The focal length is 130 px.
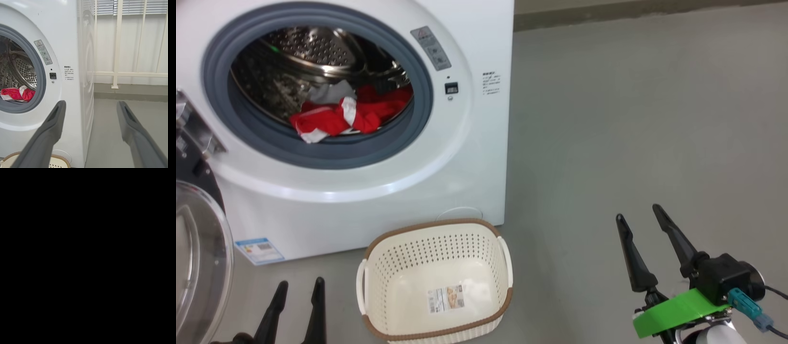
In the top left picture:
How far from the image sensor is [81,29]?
0.40 metres

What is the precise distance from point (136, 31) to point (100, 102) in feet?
2.39

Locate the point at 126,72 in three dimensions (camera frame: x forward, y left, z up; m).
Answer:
(1.231, -0.403, 0.108)

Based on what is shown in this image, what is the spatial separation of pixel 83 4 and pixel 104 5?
0.84 m

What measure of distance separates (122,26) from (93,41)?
610 mm

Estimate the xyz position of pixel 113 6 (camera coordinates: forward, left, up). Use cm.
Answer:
(110.9, -25.4, 68.0)

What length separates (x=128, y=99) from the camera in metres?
1.19

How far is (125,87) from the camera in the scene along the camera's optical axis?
4.350 ft

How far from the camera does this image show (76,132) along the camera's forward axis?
0.50 metres

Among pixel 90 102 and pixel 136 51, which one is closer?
pixel 90 102

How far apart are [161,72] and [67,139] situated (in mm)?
1143

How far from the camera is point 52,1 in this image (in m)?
0.35

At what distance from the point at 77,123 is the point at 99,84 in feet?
3.06

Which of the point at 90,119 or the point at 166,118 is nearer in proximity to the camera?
the point at 90,119

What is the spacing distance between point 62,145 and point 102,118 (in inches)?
18.30

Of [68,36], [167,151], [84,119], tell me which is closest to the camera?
[68,36]

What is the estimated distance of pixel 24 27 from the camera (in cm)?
39.8

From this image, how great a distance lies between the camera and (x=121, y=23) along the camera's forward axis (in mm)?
1133

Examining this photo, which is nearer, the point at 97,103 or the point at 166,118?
the point at 166,118

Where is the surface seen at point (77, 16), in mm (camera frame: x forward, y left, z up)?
(355, 19, 190)

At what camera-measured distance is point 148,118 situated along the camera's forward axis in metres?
0.94

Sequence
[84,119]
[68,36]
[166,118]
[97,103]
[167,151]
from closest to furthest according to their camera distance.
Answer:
1. [68,36]
2. [84,119]
3. [167,151]
4. [166,118]
5. [97,103]

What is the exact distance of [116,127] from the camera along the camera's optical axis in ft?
2.81
